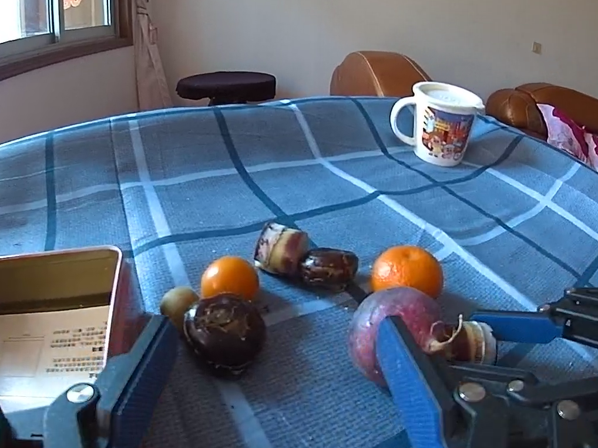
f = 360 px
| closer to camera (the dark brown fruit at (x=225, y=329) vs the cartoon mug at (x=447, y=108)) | The dark brown fruit. |
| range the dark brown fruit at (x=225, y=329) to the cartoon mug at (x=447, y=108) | 15 inches. |
